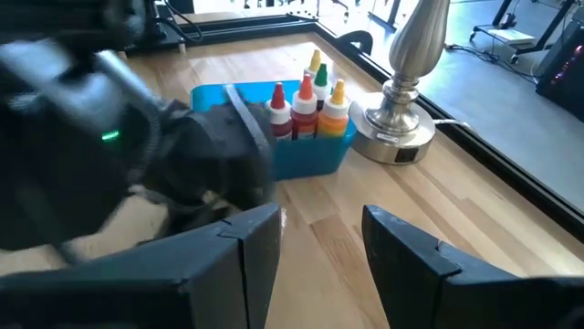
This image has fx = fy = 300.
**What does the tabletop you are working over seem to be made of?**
It seems to be made of wood.

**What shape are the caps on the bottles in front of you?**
They are cone-shaped, narrowing to a tip at the top.

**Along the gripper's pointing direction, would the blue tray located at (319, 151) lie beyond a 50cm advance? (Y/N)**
N.

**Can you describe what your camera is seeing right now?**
I see a wooden tabletop with a blue bin of colorful-capped bottles, a shiny metal lamp base beside it, a blurry black robot arm on the left, and my dark gripper fingers at the bottom.

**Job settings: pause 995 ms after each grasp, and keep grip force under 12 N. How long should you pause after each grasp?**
I should pause for 995 ms after each grasp.

